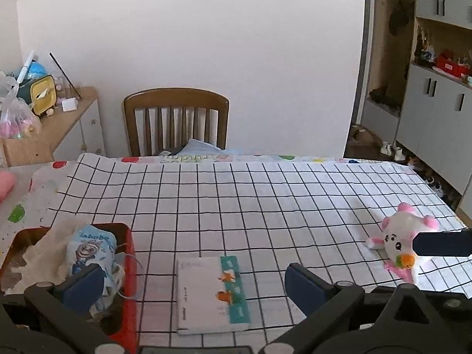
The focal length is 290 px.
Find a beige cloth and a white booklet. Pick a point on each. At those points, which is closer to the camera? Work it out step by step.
Beige cloth: at (47, 257), depth ≈ 30.8 cm
White booklet: at (211, 295), depth ≈ 34.4 cm
Compare the depths: 30.8 < 34.4
Answer: beige cloth
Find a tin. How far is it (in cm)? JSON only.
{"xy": [130, 260], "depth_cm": 35.7}
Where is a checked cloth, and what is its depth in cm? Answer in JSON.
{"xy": [256, 203], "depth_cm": 54.1}
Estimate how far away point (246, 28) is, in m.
1.089
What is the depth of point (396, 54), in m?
2.224
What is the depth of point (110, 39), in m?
1.069
